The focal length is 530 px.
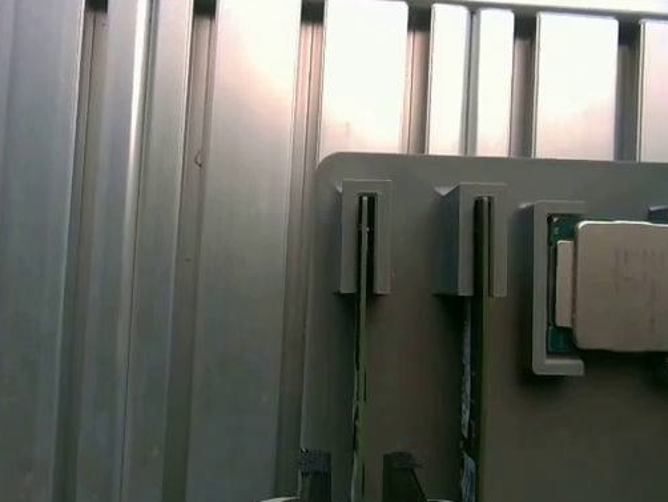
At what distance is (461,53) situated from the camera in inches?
7.80

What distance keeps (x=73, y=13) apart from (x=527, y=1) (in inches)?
6.66

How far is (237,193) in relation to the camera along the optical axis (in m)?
0.191

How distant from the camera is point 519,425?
0.180 m

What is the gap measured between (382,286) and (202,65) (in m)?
0.108

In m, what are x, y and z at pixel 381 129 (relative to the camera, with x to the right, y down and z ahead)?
(0.017, -0.044, 0.194)

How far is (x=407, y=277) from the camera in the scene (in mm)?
183

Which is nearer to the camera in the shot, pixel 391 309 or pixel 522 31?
pixel 391 309

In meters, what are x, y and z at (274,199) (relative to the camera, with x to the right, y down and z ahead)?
(-0.022, -0.019, 0.191)

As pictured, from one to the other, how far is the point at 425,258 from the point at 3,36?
0.174 m

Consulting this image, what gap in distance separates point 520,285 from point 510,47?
0.090m

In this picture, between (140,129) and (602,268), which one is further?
(140,129)

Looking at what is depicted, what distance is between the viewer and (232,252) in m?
0.189

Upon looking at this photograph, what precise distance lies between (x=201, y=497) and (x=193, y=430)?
0.024 meters

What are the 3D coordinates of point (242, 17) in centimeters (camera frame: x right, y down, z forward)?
(-3.4, -8.6, 19.6)

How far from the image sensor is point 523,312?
0.182 metres

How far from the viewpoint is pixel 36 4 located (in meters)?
0.194

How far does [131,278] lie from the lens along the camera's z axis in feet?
0.616

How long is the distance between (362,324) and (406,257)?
35 millimetres

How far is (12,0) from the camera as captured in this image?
0.194 metres
